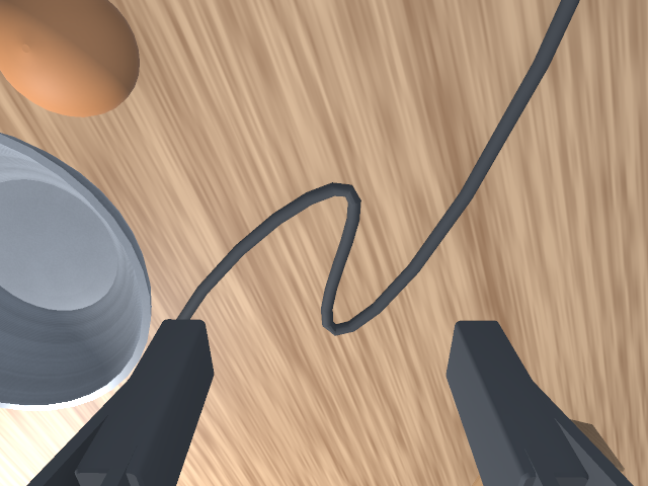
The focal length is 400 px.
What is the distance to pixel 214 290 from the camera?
18.4 cm

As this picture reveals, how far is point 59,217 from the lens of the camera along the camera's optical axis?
0.546 ft

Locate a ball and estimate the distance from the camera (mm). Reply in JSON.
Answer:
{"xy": [68, 54], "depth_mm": 111}

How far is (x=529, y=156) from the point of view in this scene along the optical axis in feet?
0.52

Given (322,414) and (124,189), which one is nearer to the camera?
(124,189)

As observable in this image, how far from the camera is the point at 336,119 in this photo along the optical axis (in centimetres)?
15.3

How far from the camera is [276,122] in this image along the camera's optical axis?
0.503 ft

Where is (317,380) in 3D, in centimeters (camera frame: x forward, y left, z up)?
(20.5, 0.3, -7.0)

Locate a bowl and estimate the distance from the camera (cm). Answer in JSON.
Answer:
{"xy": [64, 285], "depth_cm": 18.0}

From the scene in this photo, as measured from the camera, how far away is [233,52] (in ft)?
0.47

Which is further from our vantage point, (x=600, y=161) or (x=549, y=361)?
(x=549, y=361)

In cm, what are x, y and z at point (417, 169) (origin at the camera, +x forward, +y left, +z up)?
(16.0, -3.7, 2.9)

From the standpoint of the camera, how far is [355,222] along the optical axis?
164mm

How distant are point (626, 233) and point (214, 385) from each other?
0.20 m

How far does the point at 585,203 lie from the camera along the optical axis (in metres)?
0.16

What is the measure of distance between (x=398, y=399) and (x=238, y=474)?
0.351 feet

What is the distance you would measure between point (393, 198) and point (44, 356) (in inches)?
6.62

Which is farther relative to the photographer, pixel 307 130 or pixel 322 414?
pixel 322 414

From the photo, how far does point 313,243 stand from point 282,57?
2.91 inches
